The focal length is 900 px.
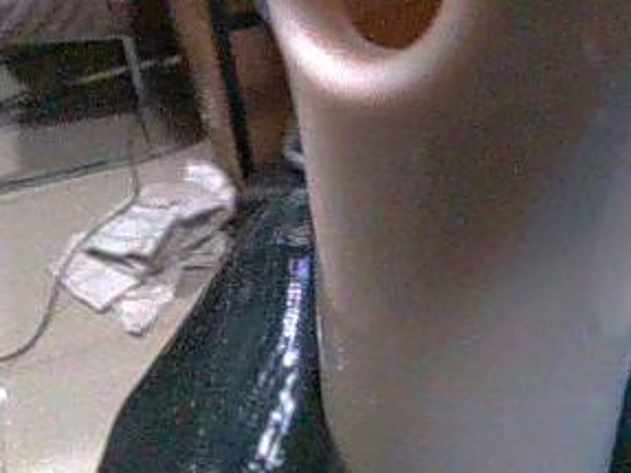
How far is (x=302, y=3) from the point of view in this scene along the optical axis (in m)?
0.061

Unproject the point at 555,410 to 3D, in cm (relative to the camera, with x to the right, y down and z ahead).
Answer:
(1.5, 1.1, 5.6)

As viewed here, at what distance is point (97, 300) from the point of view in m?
1.422

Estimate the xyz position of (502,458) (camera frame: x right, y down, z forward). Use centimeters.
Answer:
(1.2, 1.4, 5.7)

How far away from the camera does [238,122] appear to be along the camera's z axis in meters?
1.208

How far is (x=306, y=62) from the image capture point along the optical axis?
6.0 centimetres

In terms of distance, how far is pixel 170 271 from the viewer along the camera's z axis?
4.721 ft

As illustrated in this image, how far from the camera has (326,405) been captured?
6.3 centimetres

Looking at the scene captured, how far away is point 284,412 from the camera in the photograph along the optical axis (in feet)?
0.201

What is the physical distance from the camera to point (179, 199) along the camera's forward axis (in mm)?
1464

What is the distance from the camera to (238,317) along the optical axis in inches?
2.64
